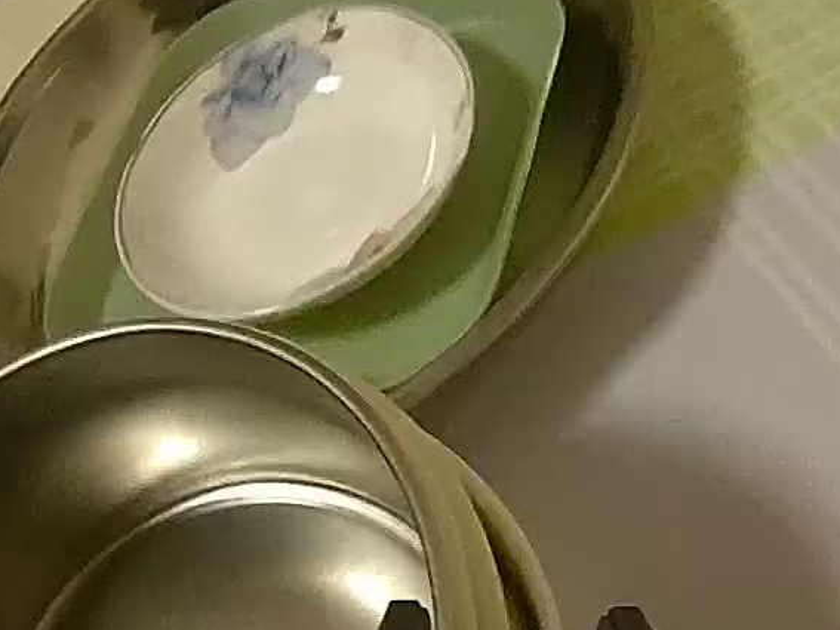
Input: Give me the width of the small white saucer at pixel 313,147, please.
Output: 4.1 inches
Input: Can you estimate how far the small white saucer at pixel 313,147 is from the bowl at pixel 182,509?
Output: 6.2 inches
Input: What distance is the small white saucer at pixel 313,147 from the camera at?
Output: 12.0 inches
